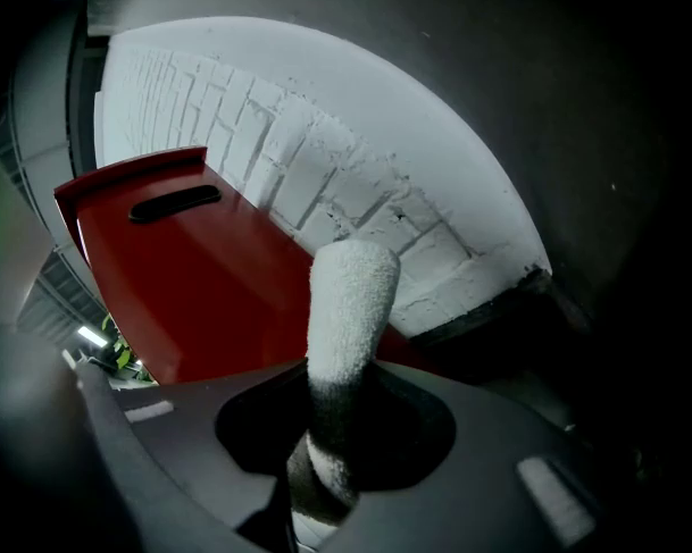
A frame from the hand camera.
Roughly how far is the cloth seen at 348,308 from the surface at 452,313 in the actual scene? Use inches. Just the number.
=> 8.0
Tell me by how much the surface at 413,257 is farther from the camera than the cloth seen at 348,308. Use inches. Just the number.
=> 5.0
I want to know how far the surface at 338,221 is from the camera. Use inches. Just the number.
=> 8.8
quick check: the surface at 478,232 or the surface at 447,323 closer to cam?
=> surface at 478,232
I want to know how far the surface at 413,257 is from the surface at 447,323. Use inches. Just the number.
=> 4.5
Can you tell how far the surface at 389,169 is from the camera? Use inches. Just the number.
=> 6.5
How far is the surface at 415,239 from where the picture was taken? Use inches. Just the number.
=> 7.9
